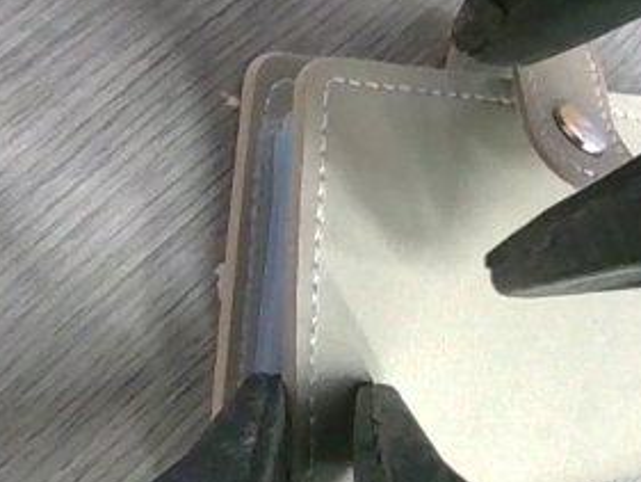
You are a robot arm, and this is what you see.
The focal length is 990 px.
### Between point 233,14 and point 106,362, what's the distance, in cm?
5.4 cm

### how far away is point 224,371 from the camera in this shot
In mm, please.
153 mm

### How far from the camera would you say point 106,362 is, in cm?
14.2 cm

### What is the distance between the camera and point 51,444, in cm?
13.9 cm

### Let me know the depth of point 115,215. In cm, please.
14.1 cm

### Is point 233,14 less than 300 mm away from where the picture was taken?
yes

